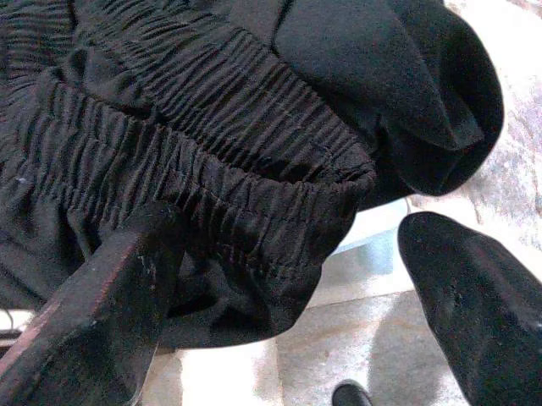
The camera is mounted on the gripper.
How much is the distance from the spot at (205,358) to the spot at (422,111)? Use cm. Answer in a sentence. The segment joining the spot at (205,358) and the spot at (422,111) has a length of 65 cm.
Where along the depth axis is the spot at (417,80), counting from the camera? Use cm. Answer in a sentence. The spot at (417,80) lies at roughly 10 cm from the camera.
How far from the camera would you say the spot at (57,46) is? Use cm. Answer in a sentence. The picture puts the spot at (57,46) at a depth of 13 cm.
